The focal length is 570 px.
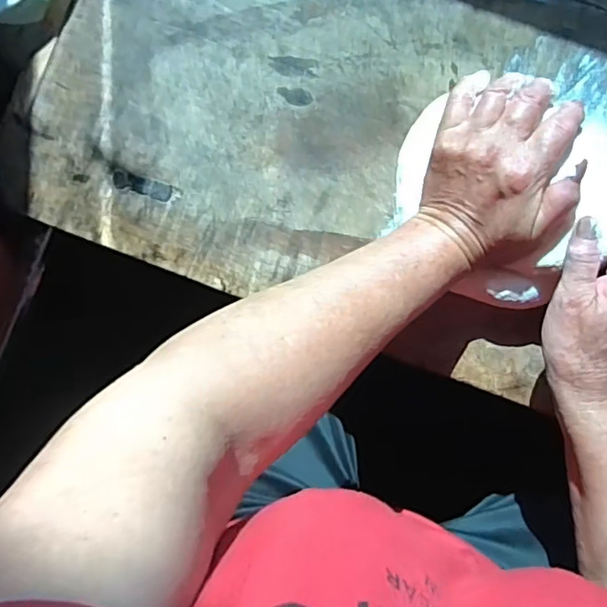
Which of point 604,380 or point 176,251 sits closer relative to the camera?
point 604,380

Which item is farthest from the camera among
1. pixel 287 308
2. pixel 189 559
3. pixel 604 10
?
pixel 604 10

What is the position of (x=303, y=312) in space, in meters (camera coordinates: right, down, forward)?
(0.002, 0.003, 0.291)

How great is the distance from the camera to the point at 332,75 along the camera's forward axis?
43.9 centimetres

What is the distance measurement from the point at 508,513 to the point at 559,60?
0.399m

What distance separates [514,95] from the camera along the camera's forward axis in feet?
1.071

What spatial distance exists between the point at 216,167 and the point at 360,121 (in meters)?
0.119

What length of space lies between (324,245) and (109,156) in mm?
183

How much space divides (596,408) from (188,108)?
374 mm

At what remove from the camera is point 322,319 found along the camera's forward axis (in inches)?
11.50

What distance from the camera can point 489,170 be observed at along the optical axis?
0.326 meters

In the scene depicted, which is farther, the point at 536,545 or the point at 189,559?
the point at 536,545

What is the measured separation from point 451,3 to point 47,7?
32.7cm

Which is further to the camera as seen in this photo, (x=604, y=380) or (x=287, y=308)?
(x=604, y=380)

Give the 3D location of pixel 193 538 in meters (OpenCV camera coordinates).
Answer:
(-0.035, 0.080, 0.221)

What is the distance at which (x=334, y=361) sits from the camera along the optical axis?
29.2cm

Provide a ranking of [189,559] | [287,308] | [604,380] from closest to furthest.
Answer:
[189,559] < [287,308] < [604,380]

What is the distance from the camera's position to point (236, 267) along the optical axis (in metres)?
0.462

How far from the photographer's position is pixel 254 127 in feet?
1.495

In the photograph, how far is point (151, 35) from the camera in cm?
47.1

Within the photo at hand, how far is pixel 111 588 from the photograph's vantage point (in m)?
0.184

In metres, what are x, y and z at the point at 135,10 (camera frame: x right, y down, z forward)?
(-0.129, -0.236, 0.474)

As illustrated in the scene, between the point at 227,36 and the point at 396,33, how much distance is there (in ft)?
0.440
